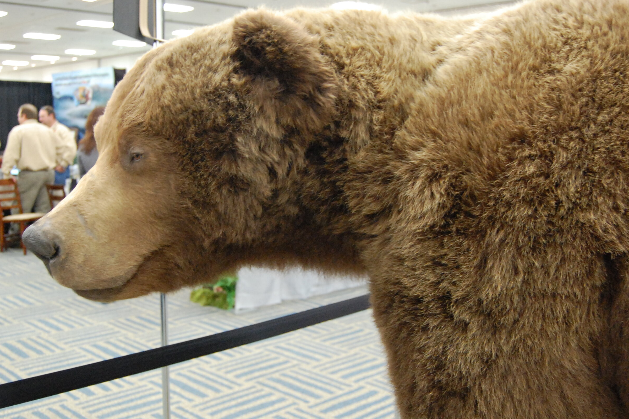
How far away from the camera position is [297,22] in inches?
42.0

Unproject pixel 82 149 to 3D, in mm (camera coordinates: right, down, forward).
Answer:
(-2036, -524, 5117)

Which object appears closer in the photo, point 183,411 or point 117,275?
point 117,275

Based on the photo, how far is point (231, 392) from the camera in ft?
11.5

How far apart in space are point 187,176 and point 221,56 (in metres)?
0.23

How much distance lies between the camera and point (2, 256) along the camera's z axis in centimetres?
768

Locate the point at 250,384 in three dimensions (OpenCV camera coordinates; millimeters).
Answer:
(-403, 1096, 3644)

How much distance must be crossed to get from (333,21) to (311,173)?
0.95ft

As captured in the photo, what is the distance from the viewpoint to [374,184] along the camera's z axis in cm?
102

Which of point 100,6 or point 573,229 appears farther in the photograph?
point 100,6

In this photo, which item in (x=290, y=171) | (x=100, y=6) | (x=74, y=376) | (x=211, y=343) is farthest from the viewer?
(x=100, y=6)

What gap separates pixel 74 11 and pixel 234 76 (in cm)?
1461

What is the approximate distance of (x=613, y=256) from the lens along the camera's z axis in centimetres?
86

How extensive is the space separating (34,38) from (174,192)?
19.3 metres

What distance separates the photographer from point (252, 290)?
17.1 feet

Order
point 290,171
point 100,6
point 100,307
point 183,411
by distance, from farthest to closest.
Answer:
point 100,6 > point 100,307 > point 183,411 > point 290,171

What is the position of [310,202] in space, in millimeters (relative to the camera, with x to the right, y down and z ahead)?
(-8, -13, 1090)

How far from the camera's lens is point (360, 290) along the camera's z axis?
5981 millimetres

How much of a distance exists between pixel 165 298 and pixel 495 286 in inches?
47.1

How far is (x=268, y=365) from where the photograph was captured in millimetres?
3962

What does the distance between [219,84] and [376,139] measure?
297 mm

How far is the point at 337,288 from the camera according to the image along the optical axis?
5.92 m
